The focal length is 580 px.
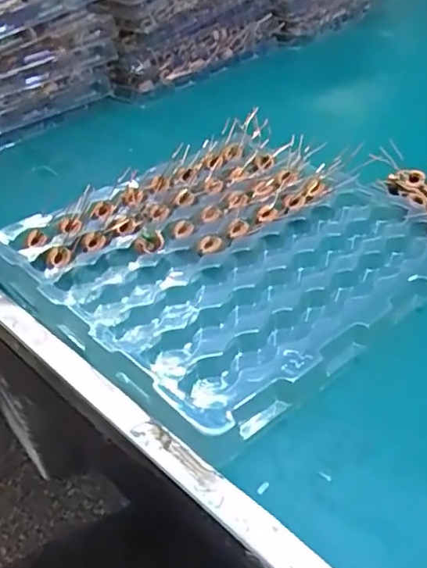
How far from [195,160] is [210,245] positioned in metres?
0.140

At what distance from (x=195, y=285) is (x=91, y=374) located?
0.101 metres

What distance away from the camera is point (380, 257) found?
0.431 metres

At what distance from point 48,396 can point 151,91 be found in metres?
0.565

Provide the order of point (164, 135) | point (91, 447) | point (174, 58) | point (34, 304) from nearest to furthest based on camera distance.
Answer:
point (34, 304)
point (164, 135)
point (174, 58)
point (91, 447)

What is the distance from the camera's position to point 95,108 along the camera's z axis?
0.751m

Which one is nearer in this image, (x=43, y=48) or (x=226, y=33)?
(x=43, y=48)

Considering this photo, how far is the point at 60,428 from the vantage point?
1.048 metres

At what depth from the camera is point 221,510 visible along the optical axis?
0.943ft

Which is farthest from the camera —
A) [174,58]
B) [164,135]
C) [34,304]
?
[174,58]

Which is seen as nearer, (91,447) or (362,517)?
(362,517)

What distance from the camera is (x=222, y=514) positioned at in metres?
0.286

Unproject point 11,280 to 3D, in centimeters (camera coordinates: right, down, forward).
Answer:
(-15.4, -0.3, 44.8)

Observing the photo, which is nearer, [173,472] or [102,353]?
[173,472]

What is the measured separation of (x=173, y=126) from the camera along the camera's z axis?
26.91 inches

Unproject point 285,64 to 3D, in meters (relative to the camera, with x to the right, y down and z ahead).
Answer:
(0.110, -0.337, 0.884)

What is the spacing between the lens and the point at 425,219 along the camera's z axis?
0.464m

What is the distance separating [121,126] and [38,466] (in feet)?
2.456

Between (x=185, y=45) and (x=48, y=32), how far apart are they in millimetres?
200

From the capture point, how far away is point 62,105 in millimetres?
698

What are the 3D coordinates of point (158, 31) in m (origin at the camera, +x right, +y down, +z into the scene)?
(-0.072, -0.330, 0.759)

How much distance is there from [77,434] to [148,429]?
762 millimetres

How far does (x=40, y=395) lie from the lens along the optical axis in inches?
40.60
